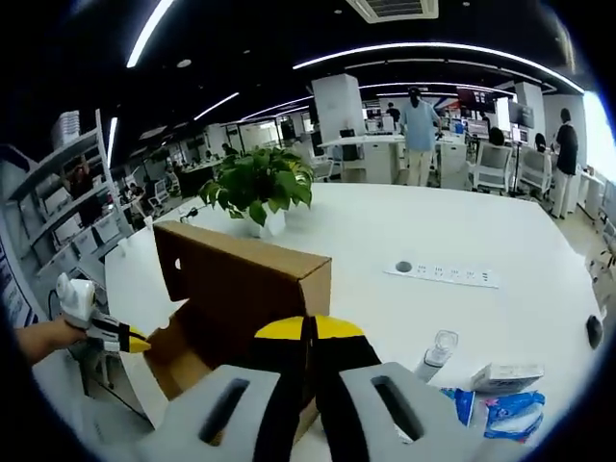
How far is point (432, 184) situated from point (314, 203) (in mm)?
2520

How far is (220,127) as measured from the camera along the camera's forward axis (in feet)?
17.679

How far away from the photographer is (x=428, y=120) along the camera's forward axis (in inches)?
74.20

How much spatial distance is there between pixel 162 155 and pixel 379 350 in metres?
6.829

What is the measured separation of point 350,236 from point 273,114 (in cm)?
583.3

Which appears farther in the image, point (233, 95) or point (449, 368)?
point (233, 95)

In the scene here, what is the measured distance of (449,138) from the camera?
2469 mm

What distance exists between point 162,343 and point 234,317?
203mm

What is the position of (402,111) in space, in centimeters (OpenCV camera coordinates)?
(118.2, -147.1, 206.3)

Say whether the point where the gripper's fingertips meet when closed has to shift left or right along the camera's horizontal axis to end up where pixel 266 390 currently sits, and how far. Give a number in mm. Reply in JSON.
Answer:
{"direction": "left", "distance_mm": 25}

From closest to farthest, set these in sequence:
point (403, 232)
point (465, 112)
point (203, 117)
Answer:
point (403, 232) < point (465, 112) < point (203, 117)

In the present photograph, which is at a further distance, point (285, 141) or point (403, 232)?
point (285, 141)

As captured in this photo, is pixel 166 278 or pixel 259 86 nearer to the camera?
pixel 166 278

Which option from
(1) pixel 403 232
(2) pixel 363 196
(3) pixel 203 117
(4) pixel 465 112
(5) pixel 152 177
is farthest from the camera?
(3) pixel 203 117

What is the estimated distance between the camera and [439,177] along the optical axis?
7.803 feet

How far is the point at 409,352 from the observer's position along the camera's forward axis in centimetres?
25.1

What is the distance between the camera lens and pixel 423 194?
0.753 m

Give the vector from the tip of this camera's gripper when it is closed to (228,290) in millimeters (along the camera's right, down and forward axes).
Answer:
(-107, 19, 93)

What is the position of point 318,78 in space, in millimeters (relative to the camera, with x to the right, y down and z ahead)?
(240, -4059, 4440)

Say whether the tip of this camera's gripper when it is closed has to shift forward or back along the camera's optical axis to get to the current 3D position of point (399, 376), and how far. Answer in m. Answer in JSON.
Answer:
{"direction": "back", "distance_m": 0.077}

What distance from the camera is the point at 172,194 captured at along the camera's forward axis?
4.376 m

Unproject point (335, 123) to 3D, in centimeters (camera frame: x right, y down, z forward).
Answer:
(69.2, -274.8, 485.0)

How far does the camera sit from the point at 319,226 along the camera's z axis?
26.70 inches

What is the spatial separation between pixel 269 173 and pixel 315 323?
1.728 ft

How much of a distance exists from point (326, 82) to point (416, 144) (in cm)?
373.2

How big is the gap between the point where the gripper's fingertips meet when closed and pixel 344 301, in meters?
0.279

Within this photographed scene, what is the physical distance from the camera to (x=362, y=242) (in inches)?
21.83
